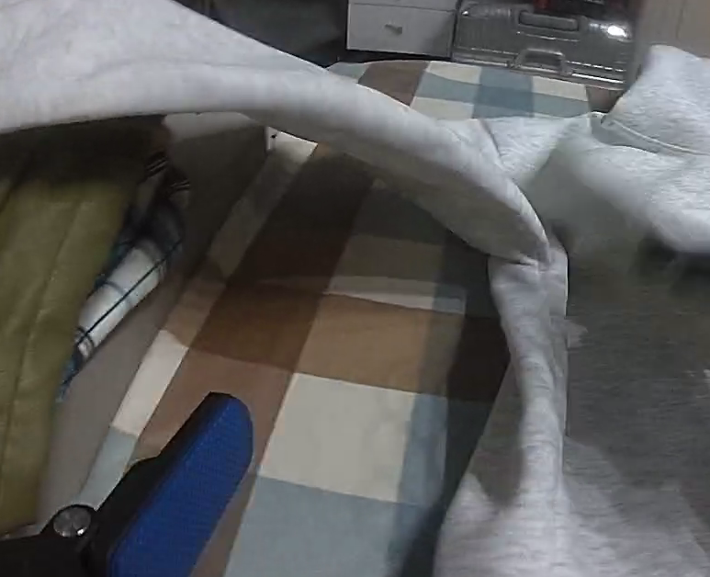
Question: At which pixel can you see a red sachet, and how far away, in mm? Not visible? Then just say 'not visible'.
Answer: not visible

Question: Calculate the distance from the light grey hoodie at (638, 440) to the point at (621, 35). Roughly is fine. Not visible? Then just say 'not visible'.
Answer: 1298 mm.

